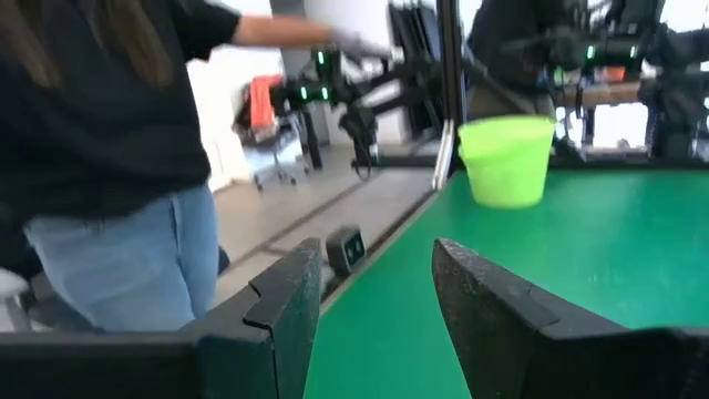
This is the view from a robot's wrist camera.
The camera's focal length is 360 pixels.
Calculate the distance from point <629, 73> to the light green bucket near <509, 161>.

27.4 cm

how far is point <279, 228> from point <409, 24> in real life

349.2 cm

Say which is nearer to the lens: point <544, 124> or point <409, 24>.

point <544, 124>

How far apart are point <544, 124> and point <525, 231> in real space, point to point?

20.5 cm

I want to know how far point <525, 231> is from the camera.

48.3 cm

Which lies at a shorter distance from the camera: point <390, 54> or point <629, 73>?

point <629, 73>

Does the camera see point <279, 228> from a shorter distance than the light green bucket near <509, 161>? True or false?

false

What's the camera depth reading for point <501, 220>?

52.8 cm

